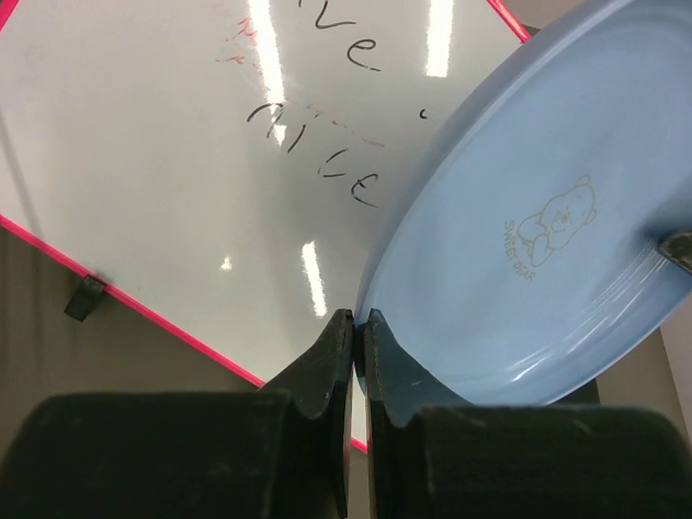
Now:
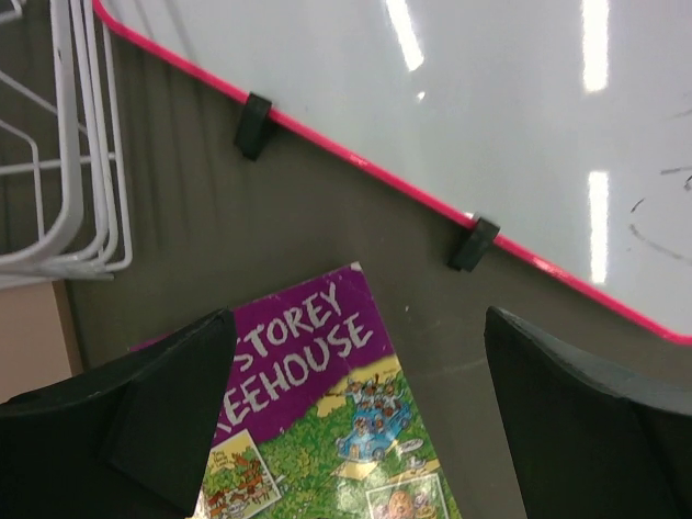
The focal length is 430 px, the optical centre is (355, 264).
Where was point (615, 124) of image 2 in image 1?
hidden
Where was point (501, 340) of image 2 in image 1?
on the gripper
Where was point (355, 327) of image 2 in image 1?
hidden
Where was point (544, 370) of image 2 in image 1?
on the gripper
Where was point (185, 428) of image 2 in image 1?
on the gripper
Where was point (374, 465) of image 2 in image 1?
out of view
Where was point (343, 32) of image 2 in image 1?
[179, 243]
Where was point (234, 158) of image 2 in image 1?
[64, 316]
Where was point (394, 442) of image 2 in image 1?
out of view
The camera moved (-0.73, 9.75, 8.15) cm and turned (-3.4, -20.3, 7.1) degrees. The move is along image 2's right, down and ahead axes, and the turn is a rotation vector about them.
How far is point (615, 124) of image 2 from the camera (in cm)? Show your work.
In image 1: hidden, so can't triangulate
Depth by eye ≈ 21.6 cm
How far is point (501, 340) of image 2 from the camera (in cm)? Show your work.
In image 1: it moves with the camera, so can't triangulate
Depth by eye ≈ 13.0 cm
